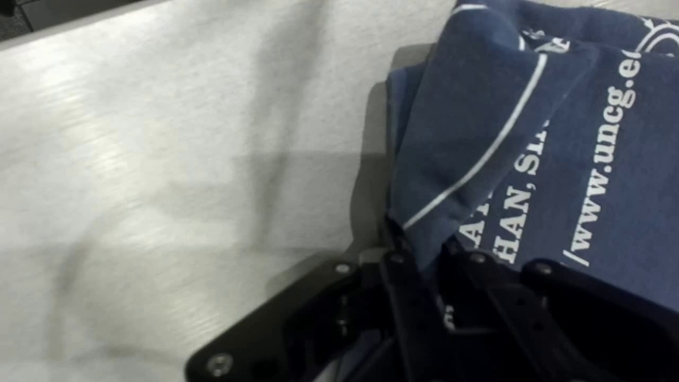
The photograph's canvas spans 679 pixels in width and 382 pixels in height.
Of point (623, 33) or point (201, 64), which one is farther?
point (623, 33)

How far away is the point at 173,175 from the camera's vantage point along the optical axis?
6.00 inches

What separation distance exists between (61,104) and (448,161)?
0.142m

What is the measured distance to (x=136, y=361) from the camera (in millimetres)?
166

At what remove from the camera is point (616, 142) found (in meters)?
0.163

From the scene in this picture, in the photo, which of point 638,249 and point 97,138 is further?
point 638,249

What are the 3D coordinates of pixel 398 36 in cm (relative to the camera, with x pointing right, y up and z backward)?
(2.3, 6.5, -16.2)

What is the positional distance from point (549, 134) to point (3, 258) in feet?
0.712

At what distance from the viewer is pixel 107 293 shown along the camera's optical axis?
0.156 metres

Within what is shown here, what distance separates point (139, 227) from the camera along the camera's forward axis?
153 mm

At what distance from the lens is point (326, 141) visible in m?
0.165

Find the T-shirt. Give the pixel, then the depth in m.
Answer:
(477,122), 0.147 m

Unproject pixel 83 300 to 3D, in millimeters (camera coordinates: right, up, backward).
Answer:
(-102, -43, -155)

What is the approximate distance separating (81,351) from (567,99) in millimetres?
225

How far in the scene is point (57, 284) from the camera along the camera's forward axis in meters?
0.151

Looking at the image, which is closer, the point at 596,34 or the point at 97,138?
the point at 97,138

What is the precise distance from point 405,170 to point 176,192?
3.58 inches

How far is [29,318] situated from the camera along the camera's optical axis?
0.496 ft
